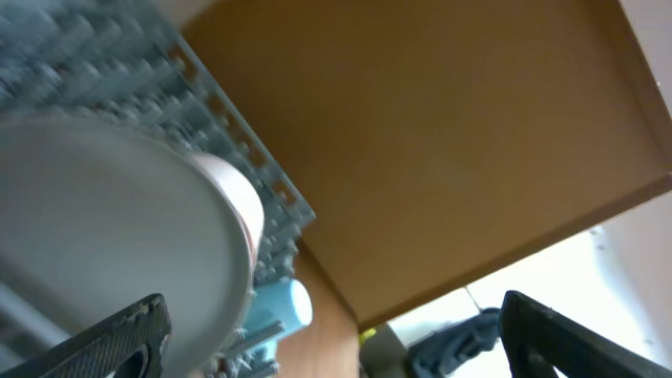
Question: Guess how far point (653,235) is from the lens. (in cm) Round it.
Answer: Estimated at 121 cm.

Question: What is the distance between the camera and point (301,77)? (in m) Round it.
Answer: Its depth is about 0.65 m.

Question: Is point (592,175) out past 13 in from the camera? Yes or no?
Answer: yes

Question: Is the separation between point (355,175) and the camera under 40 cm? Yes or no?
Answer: no

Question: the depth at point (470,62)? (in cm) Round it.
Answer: Somewhere near 61 cm.

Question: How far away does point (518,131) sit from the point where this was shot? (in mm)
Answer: I'd say 646 mm.

